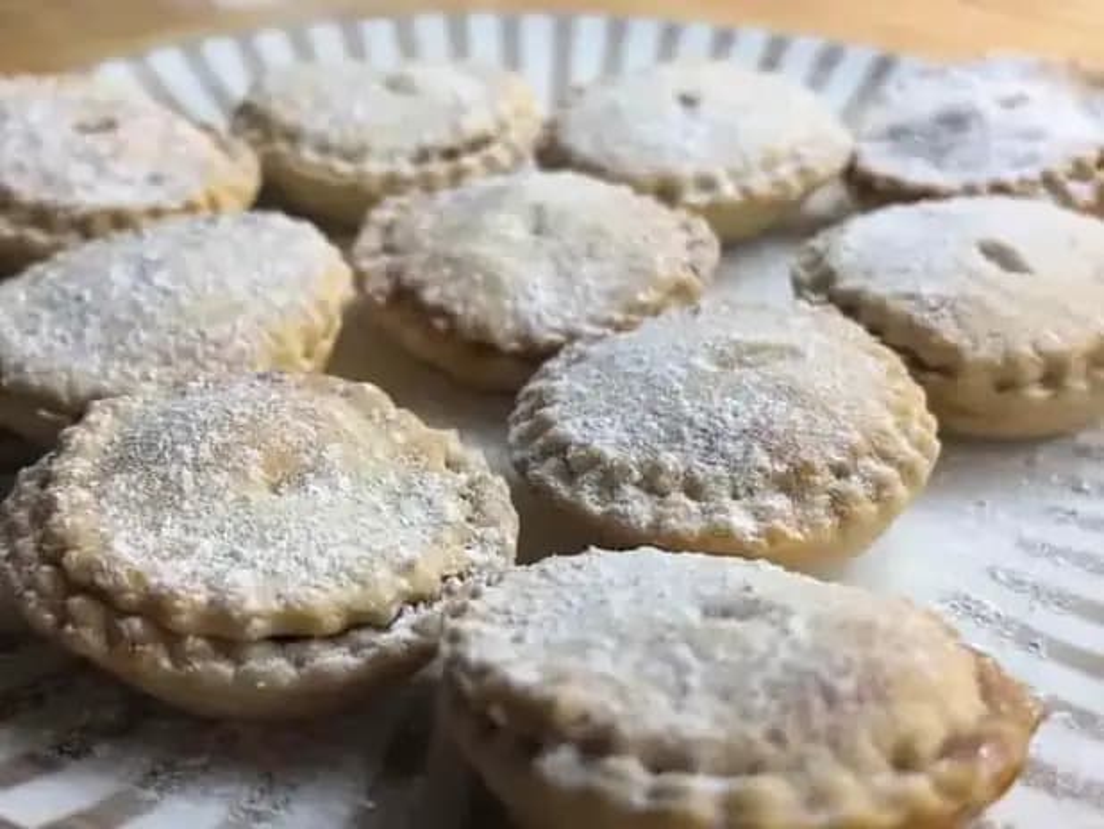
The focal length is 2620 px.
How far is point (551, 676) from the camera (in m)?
0.348
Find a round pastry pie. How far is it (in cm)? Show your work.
Position in the image: (727, 433)
Edge pixels: (510, 429), (935, 440)
Size in the image = sqrt((935 - 510)^2 + (440 - 429)^2) = 425 px
Real size: about 6.7 cm
Depth = focal length * real size / size in the image = 2620 * 6.7 / 425 = 41.3 cm
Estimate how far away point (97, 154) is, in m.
0.491
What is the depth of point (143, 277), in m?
0.449
